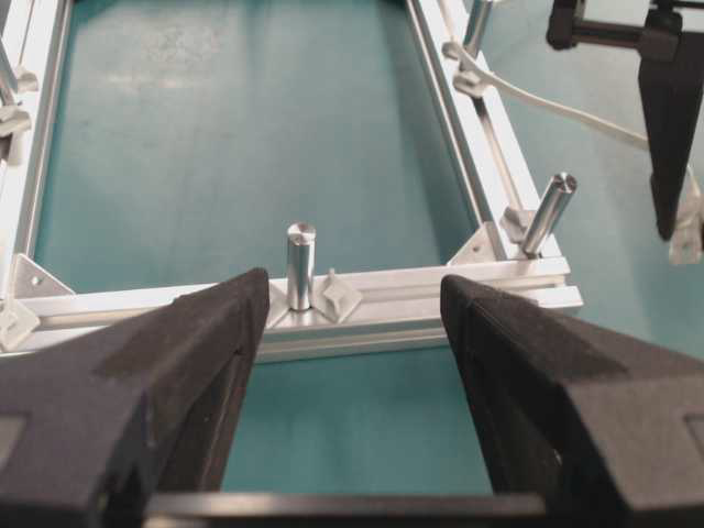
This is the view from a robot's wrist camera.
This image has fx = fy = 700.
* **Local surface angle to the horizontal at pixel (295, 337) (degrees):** 89
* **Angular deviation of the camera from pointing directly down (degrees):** 37
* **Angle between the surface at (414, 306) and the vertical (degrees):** 86
